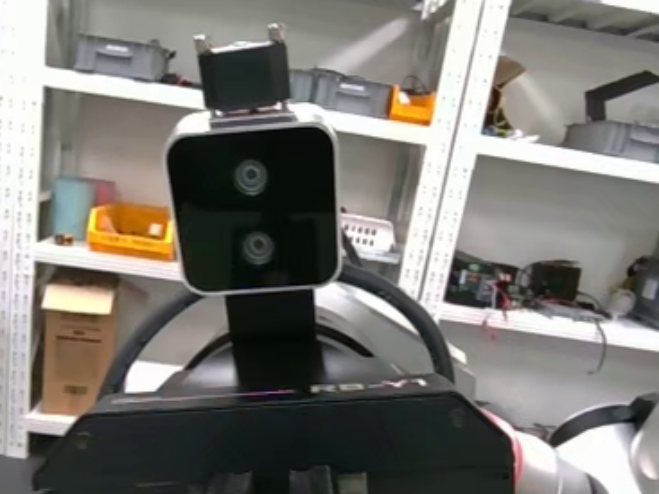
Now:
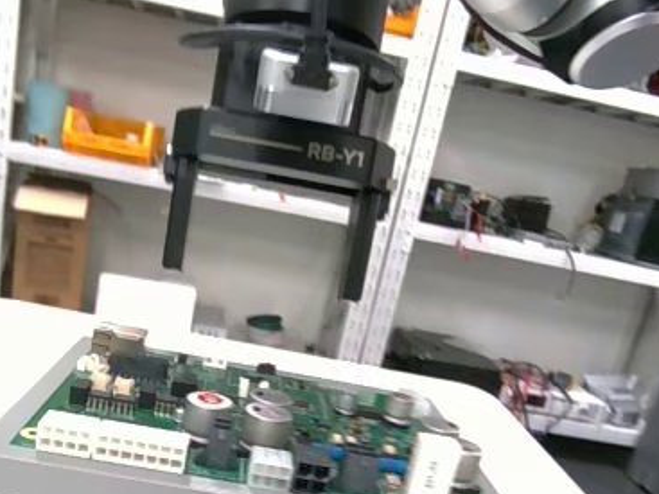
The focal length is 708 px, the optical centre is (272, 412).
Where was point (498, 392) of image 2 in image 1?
hidden
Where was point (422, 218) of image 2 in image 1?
[447, 298]
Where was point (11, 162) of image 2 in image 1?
[38, 263]
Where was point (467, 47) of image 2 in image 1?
[487, 130]
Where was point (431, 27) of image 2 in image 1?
[449, 113]
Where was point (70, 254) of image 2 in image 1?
[98, 345]
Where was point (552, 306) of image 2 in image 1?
[585, 370]
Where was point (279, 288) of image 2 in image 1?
hidden
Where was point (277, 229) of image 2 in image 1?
hidden
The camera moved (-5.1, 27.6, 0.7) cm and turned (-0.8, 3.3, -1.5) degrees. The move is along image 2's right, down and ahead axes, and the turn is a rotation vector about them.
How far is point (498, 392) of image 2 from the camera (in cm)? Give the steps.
Same point in image 1: hidden, so can't triangulate
Estimated depth ≈ 288.1 cm
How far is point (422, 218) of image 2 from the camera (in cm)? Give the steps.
Same point in image 1: (447, 298)
Lens distortion: small
Without the rotation = (447, 298) rotated by (0.8, -3.3, 1.5) degrees = (408, 293)
Parallax in y = 293 - 218 = 75 px
Pixels from centre = 293 - 412 = -119 px
Depth = (focal length × move down - pixels from centre × move ahead) / parallax = (708 × 27.6 - (-119) × 0.7) / 75 = (19540.8 - (-83.3)) / 75 = 19624.1 / 75 = 261.7 cm
